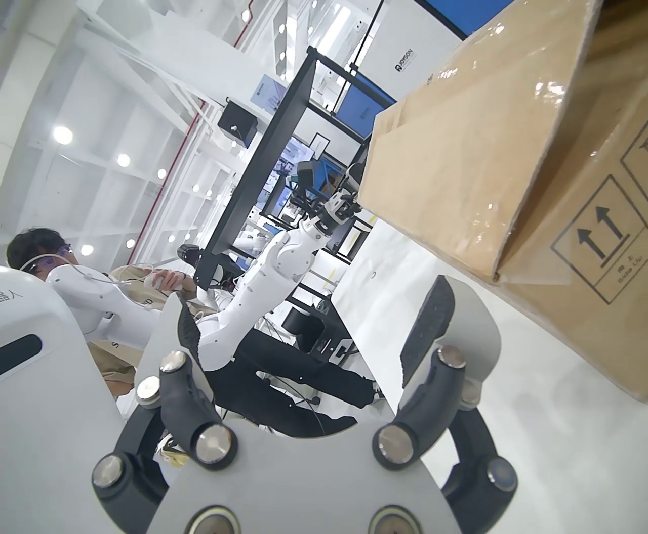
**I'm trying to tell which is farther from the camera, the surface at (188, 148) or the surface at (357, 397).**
surface at (188, 148)

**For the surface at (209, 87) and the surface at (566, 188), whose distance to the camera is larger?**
surface at (209, 87)

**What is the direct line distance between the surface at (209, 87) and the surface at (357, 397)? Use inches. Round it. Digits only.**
171

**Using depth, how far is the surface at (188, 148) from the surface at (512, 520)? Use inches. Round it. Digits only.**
236

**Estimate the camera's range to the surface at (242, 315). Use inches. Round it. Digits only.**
23

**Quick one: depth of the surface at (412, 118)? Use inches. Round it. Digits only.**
8

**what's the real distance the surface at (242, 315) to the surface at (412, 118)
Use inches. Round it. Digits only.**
20

